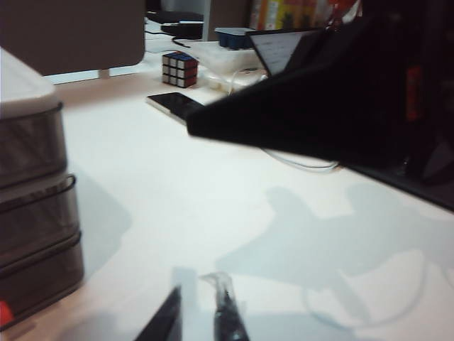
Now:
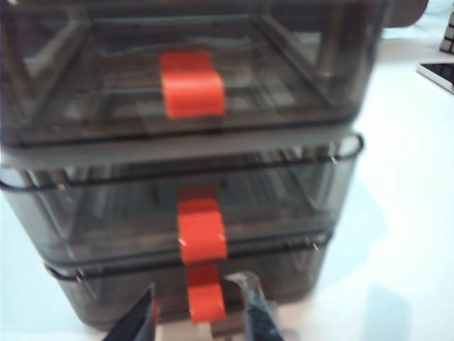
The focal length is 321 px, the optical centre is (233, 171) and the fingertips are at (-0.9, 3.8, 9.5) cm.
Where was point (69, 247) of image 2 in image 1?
out of view
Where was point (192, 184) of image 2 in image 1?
out of view
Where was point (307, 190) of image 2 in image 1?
[55, 214]
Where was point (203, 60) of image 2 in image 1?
out of view
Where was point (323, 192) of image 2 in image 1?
[63, 214]
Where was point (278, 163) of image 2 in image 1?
[32, 201]
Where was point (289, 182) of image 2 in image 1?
[43, 211]
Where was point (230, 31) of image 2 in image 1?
out of view
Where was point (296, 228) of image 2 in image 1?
[51, 241]
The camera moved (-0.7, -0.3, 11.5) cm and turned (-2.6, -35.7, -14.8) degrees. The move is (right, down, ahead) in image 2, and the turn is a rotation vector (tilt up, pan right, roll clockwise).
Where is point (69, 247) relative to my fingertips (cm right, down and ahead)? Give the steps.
Match in image 1: out of view, so can't triangulate
Depth by eye ≈ 13.3 cm
Right of the camera = (x - centre x) * depth / focal length = (69 - 233) * 13.3 / 321 = -6.8 cm
Down from the camera = (y - centre y) * depth / focal length = (247 - 171) * 13.3 / 321 = 3.1 cm
From the fingertips = (right, down, depth) - fingertips = (-6.8, 3.1, 13.3) - (-0.9, 3.8, 9.5) = (-5.9, -0.7, 3.8) cm
Between the fingers? no
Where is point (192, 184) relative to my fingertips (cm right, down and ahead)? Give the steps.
Match in image 1: out of view, so can't triangulate
Depth by eye ≈ 12.9 cm
Right of the camera = (x - centre x) * depth / focal length = (192 - 233) * 12.9 / 321 = -1.6 cm
Down from the camera = (y - centre y) * depth / focal length = (184 - 171) * 12.9 / 321 = 0.5 cm
From the fingertips = (right, down, depth) - fingertips = (-1.6, 0.5, 12.9) - (-0.9, 3.8, 9.5) = (-0.7, -3.3, 3.4) cm
Between the fingers? no
